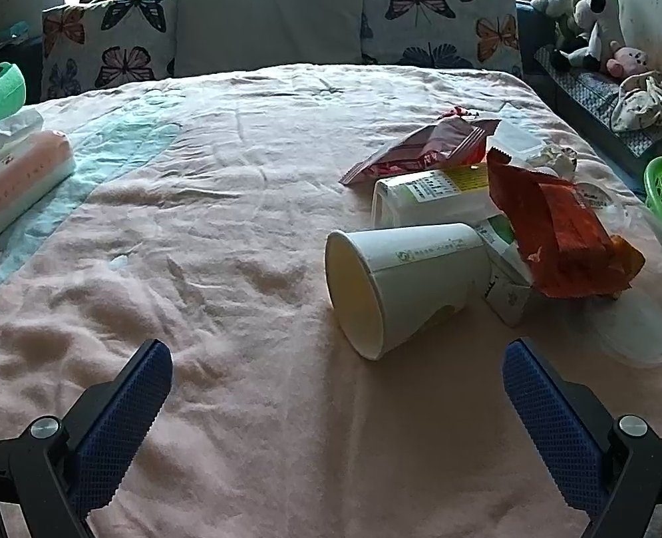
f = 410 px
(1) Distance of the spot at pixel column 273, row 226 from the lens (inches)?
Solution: About 13in
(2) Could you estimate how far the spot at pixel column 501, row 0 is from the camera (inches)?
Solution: About 41in
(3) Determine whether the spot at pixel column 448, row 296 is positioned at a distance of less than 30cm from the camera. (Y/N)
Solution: Y
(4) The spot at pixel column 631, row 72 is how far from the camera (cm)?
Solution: About 90cm
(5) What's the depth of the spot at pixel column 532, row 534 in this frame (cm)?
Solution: About 15cm
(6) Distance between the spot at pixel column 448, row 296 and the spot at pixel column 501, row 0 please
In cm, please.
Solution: About 130cm
